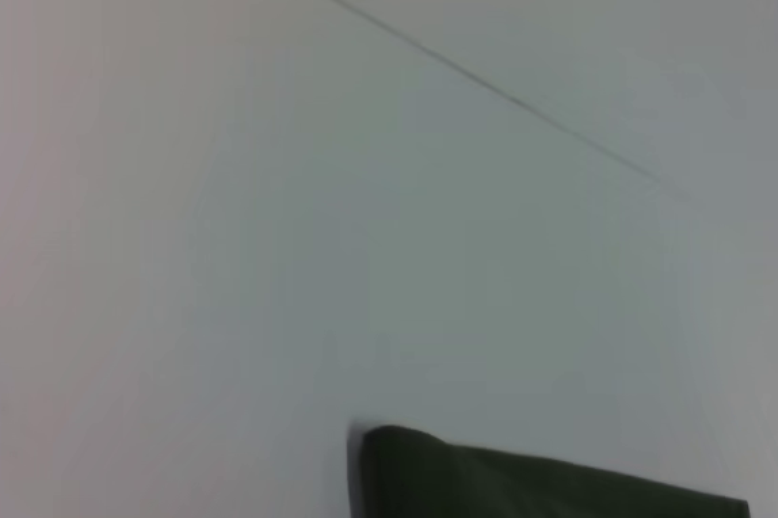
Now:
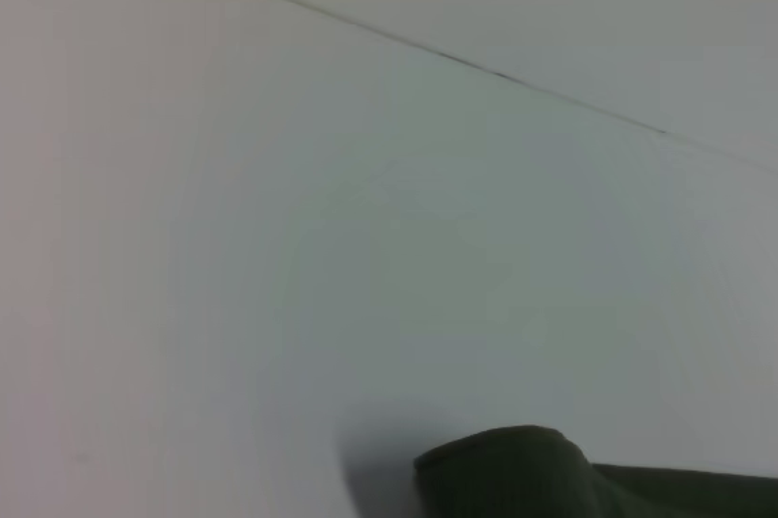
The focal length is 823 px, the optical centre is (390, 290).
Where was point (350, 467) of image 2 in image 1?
[362, 431]
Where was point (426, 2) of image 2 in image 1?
[459, 19]
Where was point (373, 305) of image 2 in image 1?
[391, 294]
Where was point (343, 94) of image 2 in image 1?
[383, 98]
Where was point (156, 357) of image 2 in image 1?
[218, 315]
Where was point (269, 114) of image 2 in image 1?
[321, 109]
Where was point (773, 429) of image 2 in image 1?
[698, 448]
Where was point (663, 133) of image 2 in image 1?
[643, 170]
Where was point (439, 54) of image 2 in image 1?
[465, 70]
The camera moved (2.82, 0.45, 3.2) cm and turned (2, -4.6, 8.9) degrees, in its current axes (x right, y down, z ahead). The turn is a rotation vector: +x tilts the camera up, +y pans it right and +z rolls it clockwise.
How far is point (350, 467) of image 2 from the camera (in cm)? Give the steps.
In image 1: (362, 431)
Lens distortion: small
Without the rotation = (362, 431) rotated by (-2, 4.6, -8.9) degrees = (452, 458)
Parallax in x = 452 − 350 = 102 px
Pixels from centre = 452 − 390 = 62 px
Depth = (focal length × move right − pixels from centre × move ahead) / parallax = (823 × 2.82 − 62 × 3.2) / 102 = (2320.86 − 198.4) / 102 = 2122.46 / 102 = 20.8 cm
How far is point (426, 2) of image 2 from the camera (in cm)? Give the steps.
In image 1: (459, 19)
Lens distortion: small
Without the rotation = (459, 19) rotated by (-2, 4.6, -8.9) degrees = (484, 36)
Parallax in x = 484 − 426 = 58 px
Pixels from centre = 484 − 390 = 94 px
Depth = (focal length × move right − pixels from centre × move ahead) / parallax = (823 × 2.82 − 94 × 3.2) / 58 = (2320.86 − 300.8) / 58 = 2020.06 / 58 = 34.8 cm
